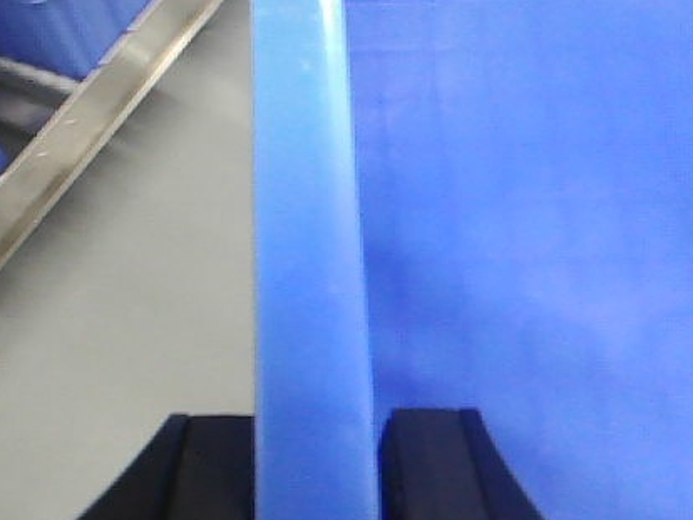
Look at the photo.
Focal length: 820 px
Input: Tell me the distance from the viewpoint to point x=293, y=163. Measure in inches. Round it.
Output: Looks like 5 inches.
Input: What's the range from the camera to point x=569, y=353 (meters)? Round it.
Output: Looks like 0.28 meters.
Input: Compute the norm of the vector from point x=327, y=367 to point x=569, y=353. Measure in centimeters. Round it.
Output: roughly 20 centimeters
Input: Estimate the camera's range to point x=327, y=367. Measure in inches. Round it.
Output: About 4 inches from the camera.
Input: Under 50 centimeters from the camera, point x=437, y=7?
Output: yes
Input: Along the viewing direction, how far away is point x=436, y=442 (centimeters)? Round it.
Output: That's 10 centimeters.
